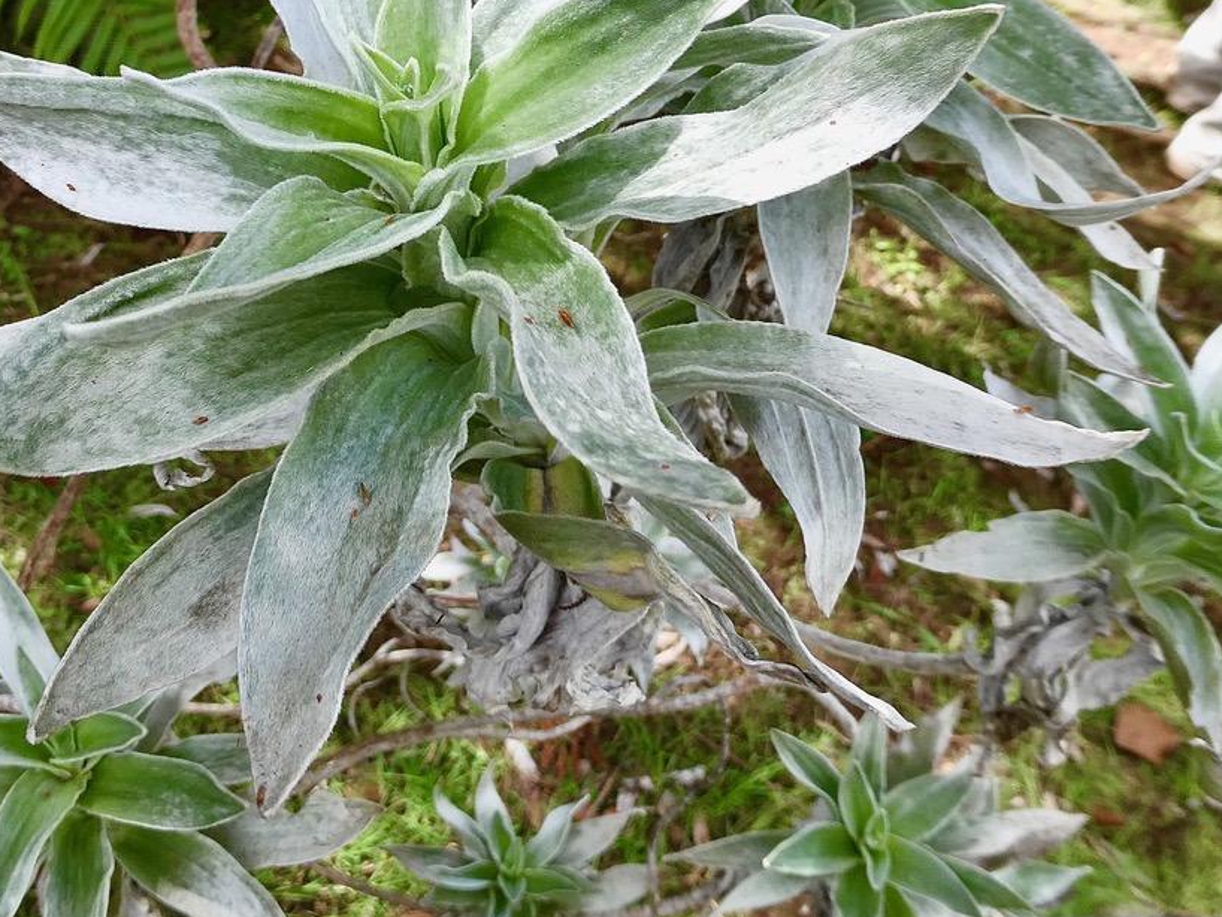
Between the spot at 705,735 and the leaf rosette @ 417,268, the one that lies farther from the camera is the spot at 705,735.
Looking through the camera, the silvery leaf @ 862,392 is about 10.1in away.
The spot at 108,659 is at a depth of 10.3in.
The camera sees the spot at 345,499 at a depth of 9.8in.
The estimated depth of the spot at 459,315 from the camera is 10.7in.
